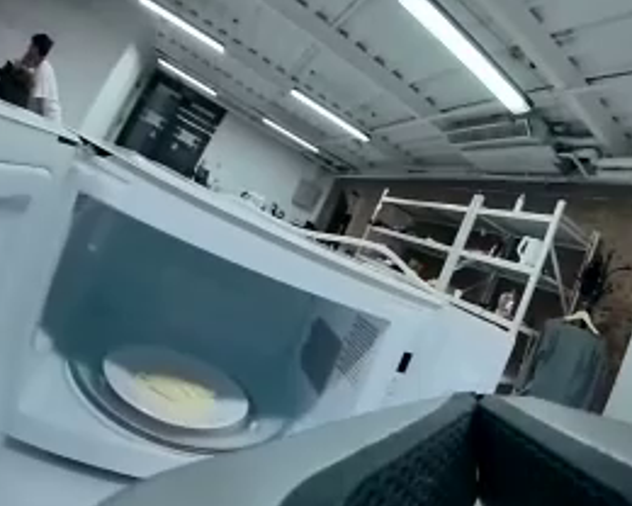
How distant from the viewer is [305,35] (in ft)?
10.941

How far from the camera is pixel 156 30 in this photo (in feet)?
15.600

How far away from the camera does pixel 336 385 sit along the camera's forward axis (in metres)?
0.401

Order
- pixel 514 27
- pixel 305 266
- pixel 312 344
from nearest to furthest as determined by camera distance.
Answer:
1. pixel 305 266
2. pixel 312 344
3. pixel 514 27

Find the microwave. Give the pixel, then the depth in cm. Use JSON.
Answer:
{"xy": [212, 310], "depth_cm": 54.9}

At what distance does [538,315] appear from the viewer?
2.543 meters

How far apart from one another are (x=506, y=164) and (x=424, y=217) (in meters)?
1.163

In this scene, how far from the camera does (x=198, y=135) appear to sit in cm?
513.0

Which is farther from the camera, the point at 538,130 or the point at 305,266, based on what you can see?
the point at 538,130

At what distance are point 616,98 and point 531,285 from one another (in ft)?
5.180

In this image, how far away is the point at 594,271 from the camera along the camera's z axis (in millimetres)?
2031

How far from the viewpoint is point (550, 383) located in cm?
191.0

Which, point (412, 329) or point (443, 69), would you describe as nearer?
point (412, 329)

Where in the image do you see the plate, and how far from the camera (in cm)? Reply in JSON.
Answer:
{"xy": [178, 388], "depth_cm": 40.8}

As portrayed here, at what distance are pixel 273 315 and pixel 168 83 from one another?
5.429m

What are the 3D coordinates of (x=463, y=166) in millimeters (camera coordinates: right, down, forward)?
(1716, -1050, 4074)

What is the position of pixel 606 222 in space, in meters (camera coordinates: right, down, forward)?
(2.304, -0.217, 2.309)

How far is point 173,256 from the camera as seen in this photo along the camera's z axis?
52.6 cm

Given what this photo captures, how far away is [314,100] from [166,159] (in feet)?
7.211
